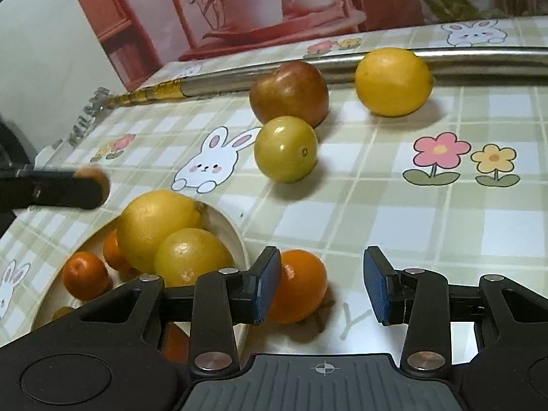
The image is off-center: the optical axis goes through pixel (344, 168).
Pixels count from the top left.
in camera coordinates (x right, y down, z forward), what is the position of the red apple? use centimeters. (-2.2, -6.5, 28.4)
